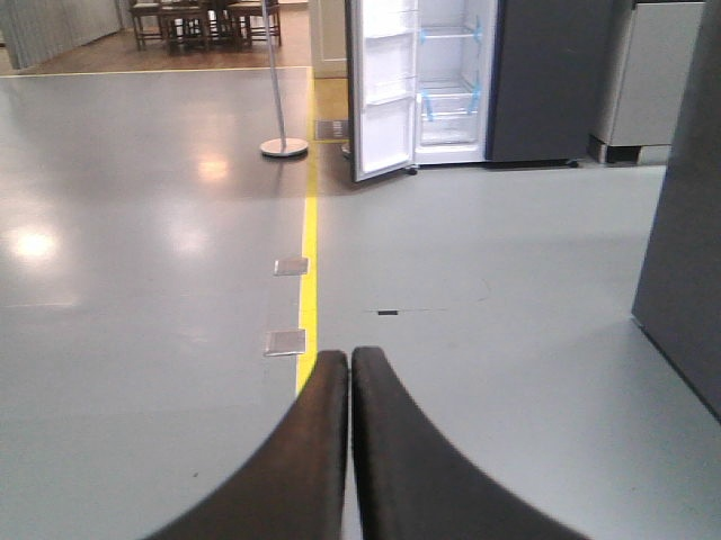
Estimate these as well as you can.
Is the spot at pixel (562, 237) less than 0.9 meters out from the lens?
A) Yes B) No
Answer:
B) No
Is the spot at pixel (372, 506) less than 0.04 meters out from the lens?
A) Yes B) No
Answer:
B) No
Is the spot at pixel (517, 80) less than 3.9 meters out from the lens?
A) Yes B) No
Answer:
A) Yes
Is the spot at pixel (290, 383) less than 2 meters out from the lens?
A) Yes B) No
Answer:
A) Yes
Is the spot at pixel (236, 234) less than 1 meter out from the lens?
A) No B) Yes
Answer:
A) No
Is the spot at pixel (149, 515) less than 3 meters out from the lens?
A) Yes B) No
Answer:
A) Yes
